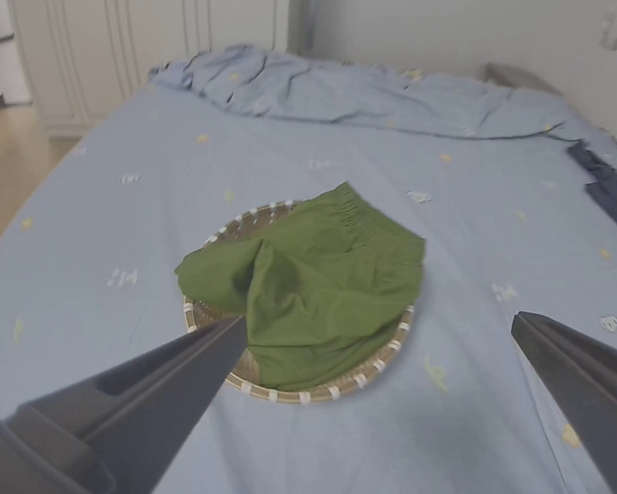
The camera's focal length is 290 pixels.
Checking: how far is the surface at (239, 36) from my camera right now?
102.3 cm.
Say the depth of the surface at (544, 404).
29.7 cm.
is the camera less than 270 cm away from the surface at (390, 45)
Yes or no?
Yes.
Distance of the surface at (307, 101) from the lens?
75.1 cm.
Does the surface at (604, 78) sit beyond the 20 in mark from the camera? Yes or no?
Yes.
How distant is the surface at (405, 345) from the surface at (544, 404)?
21.6 cm.
